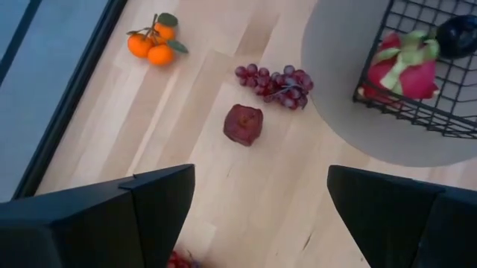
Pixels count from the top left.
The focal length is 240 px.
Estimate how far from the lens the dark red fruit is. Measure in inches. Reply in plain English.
The dark red fruit sits about 14 inches away.
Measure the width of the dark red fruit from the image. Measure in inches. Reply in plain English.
About 2 inches.
